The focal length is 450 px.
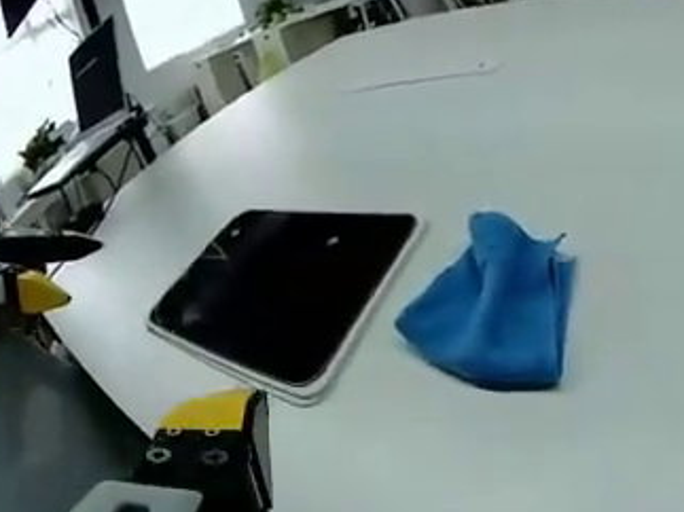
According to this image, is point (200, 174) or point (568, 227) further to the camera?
point (200, 174)

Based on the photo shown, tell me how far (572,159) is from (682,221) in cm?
11.9

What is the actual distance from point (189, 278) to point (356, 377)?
0.765 ft

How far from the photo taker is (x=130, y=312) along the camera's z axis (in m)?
0.426

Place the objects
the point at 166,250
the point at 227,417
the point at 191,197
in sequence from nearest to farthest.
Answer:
the point at 227,417
the point at 166,250
the point at 191,197

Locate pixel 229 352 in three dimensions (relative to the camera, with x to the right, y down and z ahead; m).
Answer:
(-0.082, 0.067, 0.303)

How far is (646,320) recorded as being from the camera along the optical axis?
0.183m

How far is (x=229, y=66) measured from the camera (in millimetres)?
4584

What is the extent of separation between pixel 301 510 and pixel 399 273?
0.165 metres

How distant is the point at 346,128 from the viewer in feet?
1.889

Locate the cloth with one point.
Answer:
[488, 303]

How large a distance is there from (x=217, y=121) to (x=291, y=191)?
1.975ft

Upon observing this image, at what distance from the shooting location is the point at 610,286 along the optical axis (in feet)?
0.689

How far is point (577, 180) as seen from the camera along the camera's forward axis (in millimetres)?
292

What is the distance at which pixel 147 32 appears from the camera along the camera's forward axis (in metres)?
4.243

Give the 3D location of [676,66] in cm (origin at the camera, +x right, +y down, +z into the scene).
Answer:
(37.8, -22.3, 37.5)

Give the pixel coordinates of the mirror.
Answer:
(286, 295)

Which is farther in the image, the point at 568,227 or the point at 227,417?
the point at 568,227

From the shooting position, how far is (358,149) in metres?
0.498
